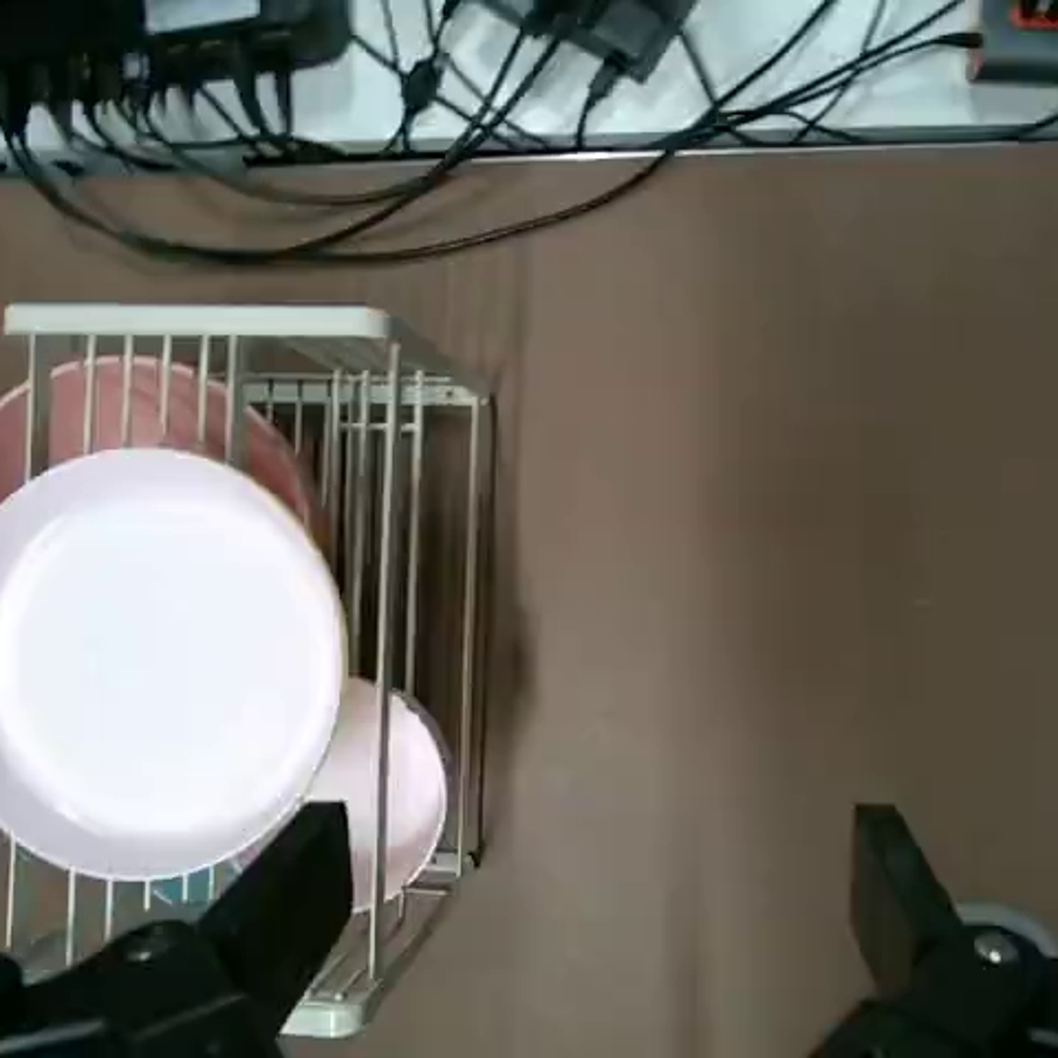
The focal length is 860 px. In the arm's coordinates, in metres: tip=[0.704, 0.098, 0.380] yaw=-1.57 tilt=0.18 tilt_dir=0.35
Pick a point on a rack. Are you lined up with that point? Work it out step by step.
Rack: at (419, 583)
Going straight down, the gripper lands at: (688, 649)
Gap right in the image: about -0.170 m
Gap up in the image: about 0.043 m
Image right, in the arm's axes = (cos(yaw), sin(yaw)) = (cos(-1.57), sin(-1.57)) = (0.001, -1.000)
Image up, in the arm's axes = (-sin(yaw), cos(yaw)) = (1.000, 0.001)
Move = gap right * image right + gap up * image up = -0.170 * (0.001, -1.000) + 0.043 * (1.000, 0.001) = (0.043, 0.170) m
New position = tip + move = (0.704, 0.098) + (0.043, 0.170) = (0.747, 0.268) m
Length of the move = sqrt(0.043^2 + 0.170^2) = 0.175 m
Lined up (within 0.02 m)? 0.175 >= 0.02, so no
